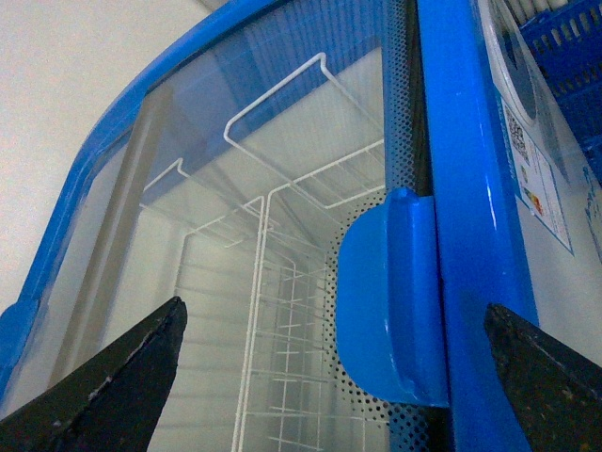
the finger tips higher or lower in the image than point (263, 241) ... Lower
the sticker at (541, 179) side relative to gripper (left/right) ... Right
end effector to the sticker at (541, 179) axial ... 116 mm
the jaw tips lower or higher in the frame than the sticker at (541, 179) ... Lower
